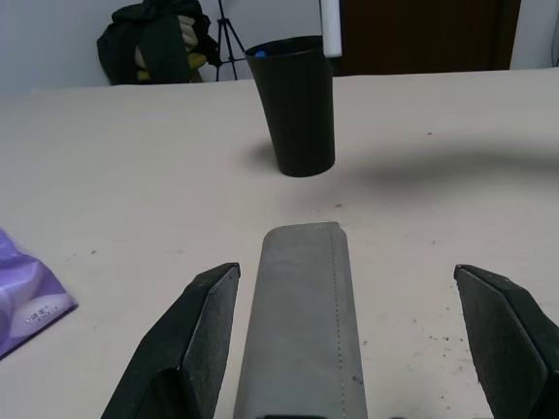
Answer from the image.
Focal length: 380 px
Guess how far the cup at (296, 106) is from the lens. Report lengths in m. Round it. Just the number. 0.33
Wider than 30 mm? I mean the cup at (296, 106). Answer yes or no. yes
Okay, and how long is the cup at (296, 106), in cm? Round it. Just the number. 13
